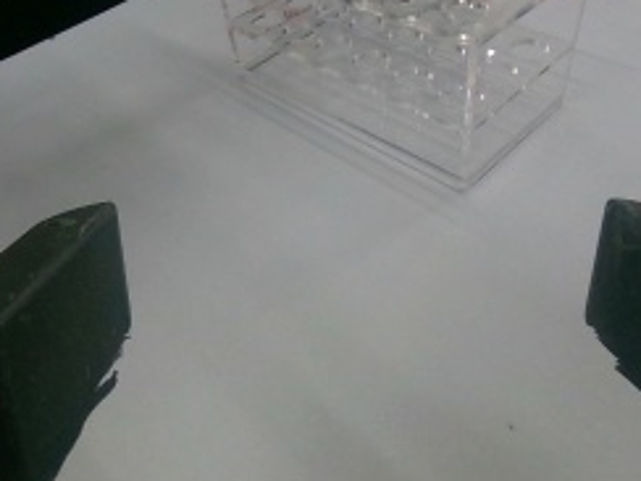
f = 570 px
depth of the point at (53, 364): 7.4 centimeters
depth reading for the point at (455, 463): 16.9 centimeters
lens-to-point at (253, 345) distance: 20.3 centimeters
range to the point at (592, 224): 22.4 centimeters
